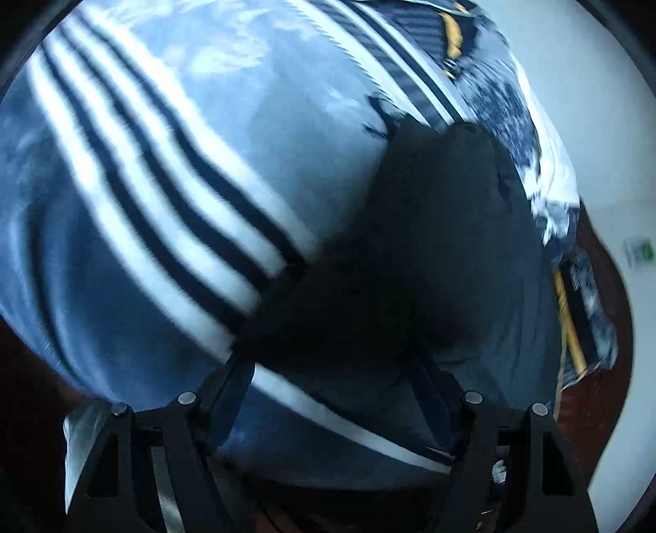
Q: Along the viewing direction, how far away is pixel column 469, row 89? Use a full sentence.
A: The range from the camera to pixel column 469, row 89 is 52.3 cm.
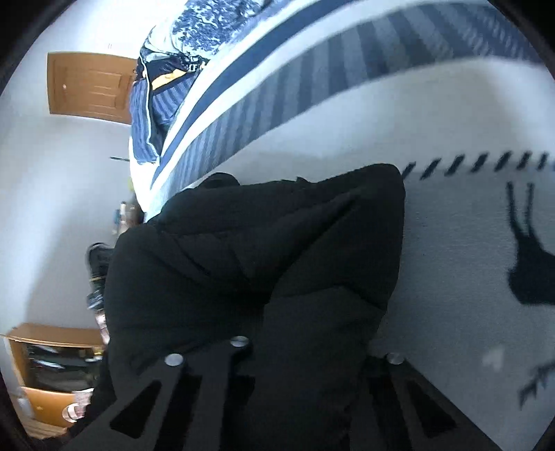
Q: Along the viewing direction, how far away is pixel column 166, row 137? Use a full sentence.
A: The range from the camera to pixel column 166, row 137 is 72.5 cm.
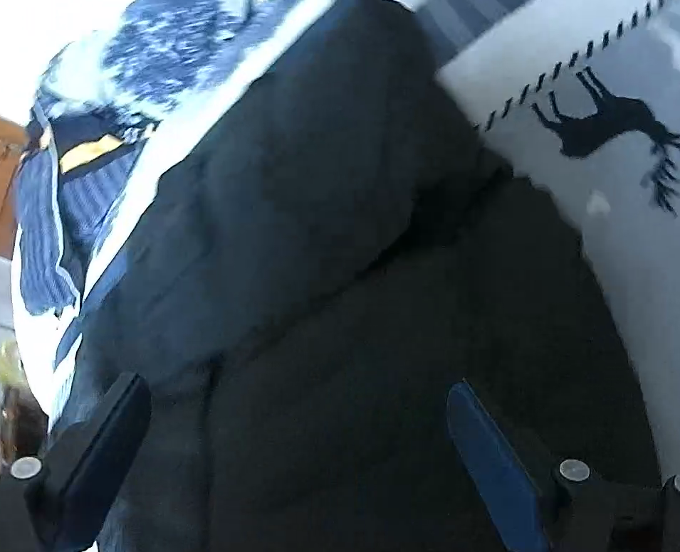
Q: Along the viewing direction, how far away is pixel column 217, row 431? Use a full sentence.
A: The range from the camera to pixel column 217, row 431 is 27.7 cm.
